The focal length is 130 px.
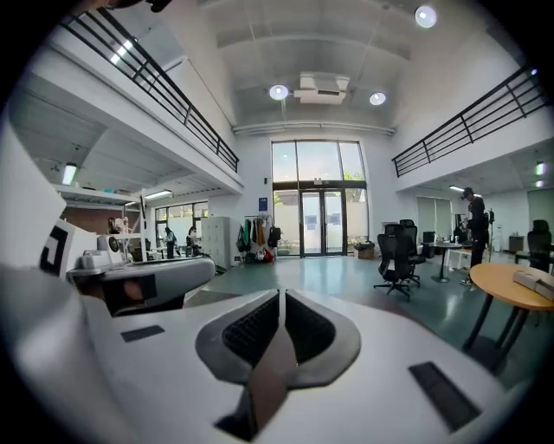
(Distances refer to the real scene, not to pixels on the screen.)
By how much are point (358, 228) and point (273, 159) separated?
13.209 ft

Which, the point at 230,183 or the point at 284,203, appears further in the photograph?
the point at 284,203

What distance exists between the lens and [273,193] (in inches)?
180.08

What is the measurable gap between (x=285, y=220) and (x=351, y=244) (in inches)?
100.83

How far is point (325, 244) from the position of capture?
4457 mm

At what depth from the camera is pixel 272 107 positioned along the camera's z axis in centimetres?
388.7

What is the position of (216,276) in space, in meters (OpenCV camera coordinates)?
(-1.554, 1.267, 2.915)

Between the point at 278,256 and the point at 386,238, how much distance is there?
3521 mm

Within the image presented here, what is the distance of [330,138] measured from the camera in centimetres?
430.0

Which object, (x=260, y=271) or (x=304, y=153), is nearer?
(x=260, y=271)

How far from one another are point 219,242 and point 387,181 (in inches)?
249.62

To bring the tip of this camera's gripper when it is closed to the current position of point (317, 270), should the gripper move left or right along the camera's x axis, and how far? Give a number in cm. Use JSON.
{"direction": "right", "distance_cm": 98.2}

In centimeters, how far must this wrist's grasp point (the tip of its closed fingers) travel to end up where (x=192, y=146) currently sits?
278.5

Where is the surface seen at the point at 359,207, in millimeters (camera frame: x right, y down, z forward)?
(2930, -630, 4328)

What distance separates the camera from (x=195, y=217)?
4.666 meters

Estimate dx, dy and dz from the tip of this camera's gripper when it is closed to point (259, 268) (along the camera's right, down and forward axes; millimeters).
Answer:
(-570, 1171, 3426)

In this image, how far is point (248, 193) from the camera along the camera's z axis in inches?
170.76

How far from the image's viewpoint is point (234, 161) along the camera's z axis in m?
4.116

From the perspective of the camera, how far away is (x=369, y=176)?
4.019 m

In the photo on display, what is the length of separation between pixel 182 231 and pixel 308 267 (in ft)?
16.669

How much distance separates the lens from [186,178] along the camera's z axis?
2988mm

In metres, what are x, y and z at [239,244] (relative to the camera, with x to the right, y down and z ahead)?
(-1.288, 0.614, 4.020)

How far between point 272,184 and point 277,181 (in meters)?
0.224

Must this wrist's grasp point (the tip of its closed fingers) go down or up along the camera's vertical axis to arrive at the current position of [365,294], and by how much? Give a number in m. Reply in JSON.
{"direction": "down", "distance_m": 1.093}

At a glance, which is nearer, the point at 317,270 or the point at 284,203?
the point at 317,270
